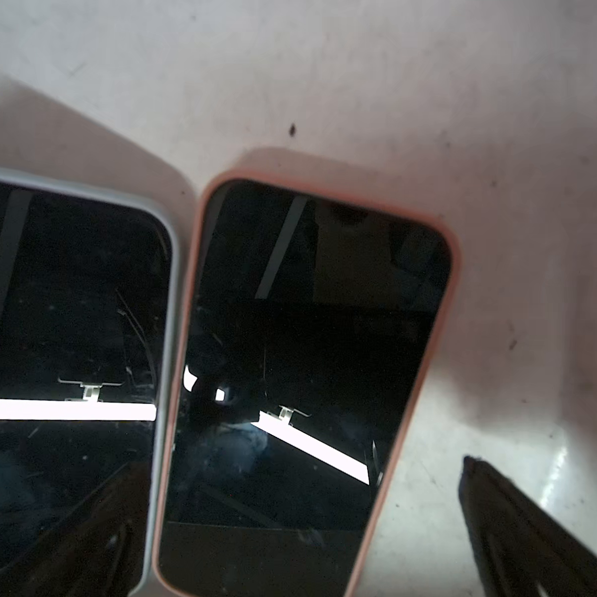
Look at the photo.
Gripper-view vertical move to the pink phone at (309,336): up
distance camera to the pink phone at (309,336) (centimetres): 11.2
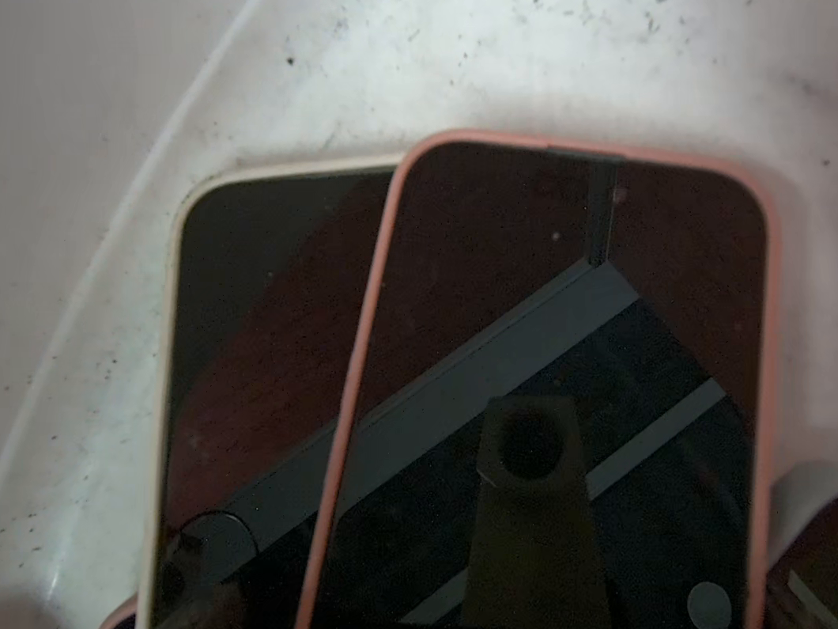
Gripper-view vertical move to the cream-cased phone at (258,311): up
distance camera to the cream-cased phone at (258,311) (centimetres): 11.8
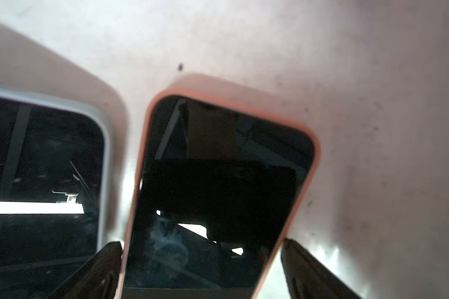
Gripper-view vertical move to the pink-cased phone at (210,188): up
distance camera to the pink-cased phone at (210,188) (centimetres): 8.8
